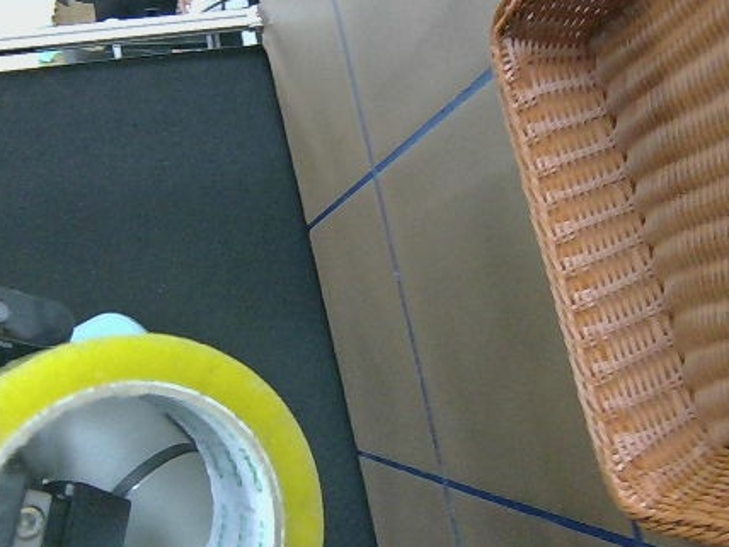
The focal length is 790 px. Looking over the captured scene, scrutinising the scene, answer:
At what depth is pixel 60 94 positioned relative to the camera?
1330 mm

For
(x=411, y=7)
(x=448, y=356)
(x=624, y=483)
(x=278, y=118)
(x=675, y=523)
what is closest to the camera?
(x=675, y=523)

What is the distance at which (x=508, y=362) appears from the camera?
759mm

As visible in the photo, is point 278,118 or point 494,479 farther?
point 278,118

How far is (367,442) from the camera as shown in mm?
1331

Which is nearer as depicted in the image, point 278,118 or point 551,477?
point 551,477

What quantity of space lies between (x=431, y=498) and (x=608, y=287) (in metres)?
0.625

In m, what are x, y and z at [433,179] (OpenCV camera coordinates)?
(0.074, -0.101, 0.844)

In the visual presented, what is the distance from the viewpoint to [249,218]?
4.577ft

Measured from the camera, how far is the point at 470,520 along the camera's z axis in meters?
0.942

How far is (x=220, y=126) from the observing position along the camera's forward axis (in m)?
1.398

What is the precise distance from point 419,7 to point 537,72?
0.971 ft

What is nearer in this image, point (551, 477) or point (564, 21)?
point (564, 21)

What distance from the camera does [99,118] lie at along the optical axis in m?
1.344

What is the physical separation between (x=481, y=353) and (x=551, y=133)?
337mm

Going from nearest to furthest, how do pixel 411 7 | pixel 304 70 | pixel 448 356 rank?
pixel 411 7, pixel 448 356, pixel 304 70

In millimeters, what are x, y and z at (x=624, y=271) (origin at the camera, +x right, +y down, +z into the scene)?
(171, -1, 517)

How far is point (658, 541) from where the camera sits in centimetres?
58.7

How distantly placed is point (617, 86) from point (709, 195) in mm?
100

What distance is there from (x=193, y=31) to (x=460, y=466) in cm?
87.8

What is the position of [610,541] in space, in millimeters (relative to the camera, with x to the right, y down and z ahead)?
(204, 221, 650)

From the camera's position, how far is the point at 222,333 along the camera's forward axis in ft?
4.472

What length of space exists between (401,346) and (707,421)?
1.933 ft
